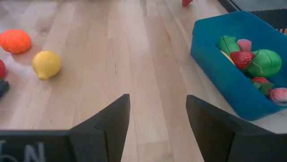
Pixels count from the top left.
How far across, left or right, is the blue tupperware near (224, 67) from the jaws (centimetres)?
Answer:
About 11.4 centimetres right.
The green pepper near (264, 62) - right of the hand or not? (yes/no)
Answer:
Yes.
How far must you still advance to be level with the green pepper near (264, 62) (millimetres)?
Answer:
Approximately 134 millimetres.
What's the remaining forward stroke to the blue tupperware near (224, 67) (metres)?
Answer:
0.119 metres from the fingertips.
